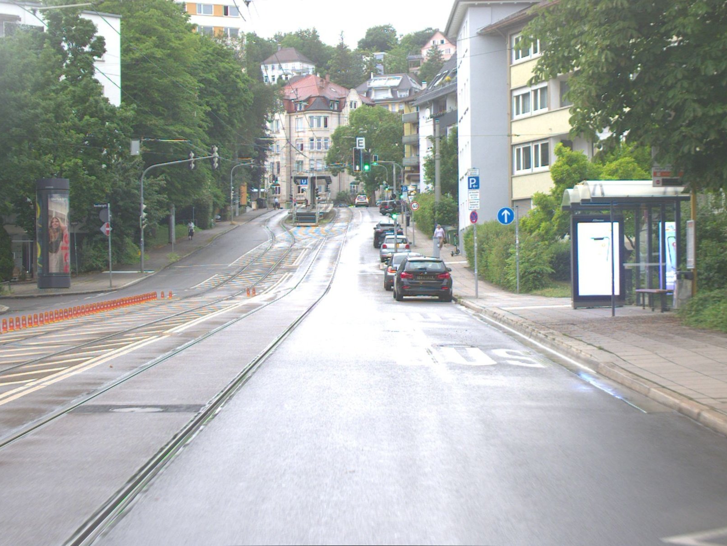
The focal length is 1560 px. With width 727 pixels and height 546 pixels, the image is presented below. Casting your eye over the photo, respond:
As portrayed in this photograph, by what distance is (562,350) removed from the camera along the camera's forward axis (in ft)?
83.3

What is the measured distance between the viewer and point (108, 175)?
77069mm

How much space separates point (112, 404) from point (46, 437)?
293cm

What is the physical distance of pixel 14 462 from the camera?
11493 mm

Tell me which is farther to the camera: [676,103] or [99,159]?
[99,159]

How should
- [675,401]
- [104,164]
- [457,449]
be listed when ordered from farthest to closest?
[104,164], [675,401], [457,449]

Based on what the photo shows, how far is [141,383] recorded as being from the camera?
1864 cm

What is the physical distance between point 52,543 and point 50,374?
12133 mm

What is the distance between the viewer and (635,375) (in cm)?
1901

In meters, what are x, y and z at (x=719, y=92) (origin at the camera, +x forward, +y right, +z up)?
(26.70, 6.09, 3.06)

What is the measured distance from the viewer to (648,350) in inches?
880

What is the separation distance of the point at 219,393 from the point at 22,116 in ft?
140

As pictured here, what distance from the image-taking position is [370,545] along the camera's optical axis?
812 centimetres

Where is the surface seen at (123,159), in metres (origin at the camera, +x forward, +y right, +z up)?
(79.45, -12.24, 5.74)

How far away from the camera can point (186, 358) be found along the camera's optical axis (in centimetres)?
2306

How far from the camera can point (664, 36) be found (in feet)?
90.1

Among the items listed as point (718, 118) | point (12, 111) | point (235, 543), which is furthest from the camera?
point (12, 111)

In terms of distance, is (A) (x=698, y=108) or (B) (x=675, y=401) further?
(A) (x=698, y=108)

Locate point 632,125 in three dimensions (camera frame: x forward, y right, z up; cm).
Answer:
(2933, 506, 275)

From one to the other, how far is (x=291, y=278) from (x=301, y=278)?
0.46m

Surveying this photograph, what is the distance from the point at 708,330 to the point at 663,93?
425cm

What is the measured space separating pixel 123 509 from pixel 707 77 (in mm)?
19825

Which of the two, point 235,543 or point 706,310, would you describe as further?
point 706,310
